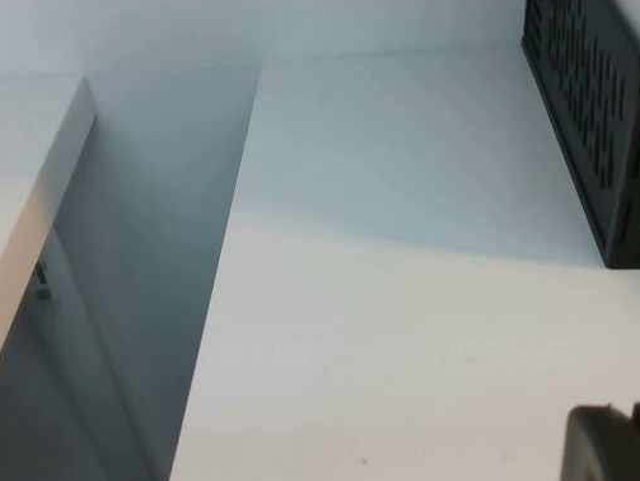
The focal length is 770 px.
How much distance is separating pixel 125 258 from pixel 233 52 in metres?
0.243

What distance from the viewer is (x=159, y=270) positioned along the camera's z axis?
752 millimetres

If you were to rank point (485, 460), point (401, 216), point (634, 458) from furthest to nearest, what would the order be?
point (401, 216) > point (485, 460) > point (634, 458)

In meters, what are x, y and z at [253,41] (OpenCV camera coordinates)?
(-0.052, -0.156, 0.607)

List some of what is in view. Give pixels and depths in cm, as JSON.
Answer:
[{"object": "stand", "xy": [603, 115], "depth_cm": 39.2}]

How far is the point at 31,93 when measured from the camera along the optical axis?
23.69 inches

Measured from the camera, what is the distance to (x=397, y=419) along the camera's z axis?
31.8 centimetres

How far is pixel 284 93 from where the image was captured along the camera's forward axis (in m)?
0.568

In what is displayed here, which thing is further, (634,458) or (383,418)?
(383,418)

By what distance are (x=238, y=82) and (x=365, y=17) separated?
0.375ft

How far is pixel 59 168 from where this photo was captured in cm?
54.7

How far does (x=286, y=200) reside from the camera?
45.9cm

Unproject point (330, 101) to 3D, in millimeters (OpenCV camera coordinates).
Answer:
(7, -100, 554)

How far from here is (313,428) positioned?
0.317 m

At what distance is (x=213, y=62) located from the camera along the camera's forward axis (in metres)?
0.618

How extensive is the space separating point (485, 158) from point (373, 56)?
167mm

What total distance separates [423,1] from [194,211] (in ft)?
0.903

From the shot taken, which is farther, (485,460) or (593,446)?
(485,460)
